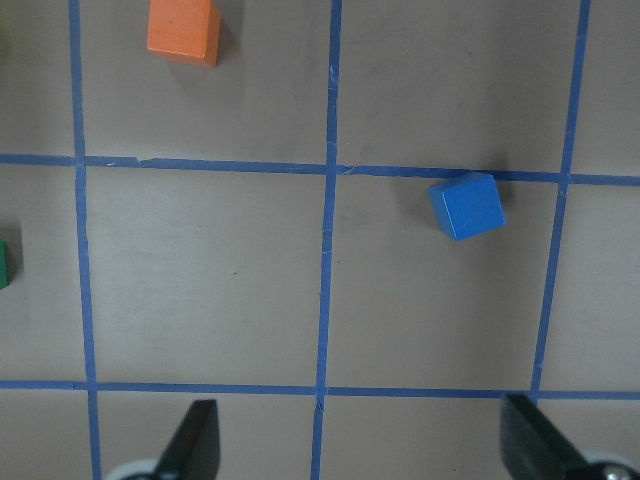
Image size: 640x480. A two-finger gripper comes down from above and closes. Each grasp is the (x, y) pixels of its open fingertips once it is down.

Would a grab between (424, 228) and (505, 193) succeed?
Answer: Yes

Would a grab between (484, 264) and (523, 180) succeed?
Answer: No

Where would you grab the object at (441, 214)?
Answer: [[425, 227], [500, 183]]

